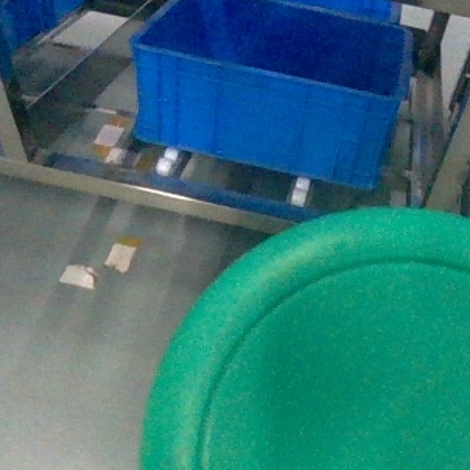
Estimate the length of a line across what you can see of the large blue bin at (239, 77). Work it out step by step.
Physical span ≈ 41.0 cm
Endpoints: (134, 55), (397, 111)
Span in the image = √((397 − 134)² + (111 − 55)²) = 269 px
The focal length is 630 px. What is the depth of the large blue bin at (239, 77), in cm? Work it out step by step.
Distance from the camera = focal length × physical span ÷ span in the image = 630 × 41.0 ÷ 269 = 96.0 cm
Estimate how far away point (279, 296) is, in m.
0.070
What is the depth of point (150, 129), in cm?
104.1
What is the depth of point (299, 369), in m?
0.073
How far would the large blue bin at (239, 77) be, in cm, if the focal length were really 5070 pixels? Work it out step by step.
Distance from the camera = focal length × physical span ÷ span in the image = 5070 × 41.0 ÷ 269 = 772.8 cm
